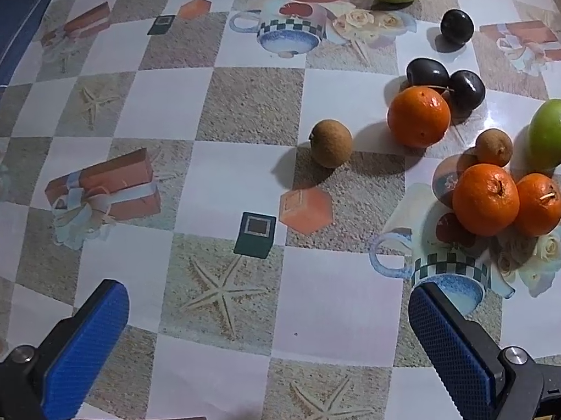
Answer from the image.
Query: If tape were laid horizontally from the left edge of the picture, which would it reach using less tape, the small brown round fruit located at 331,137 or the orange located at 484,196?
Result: the small brown round fruit
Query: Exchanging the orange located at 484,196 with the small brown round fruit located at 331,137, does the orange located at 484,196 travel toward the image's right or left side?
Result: left
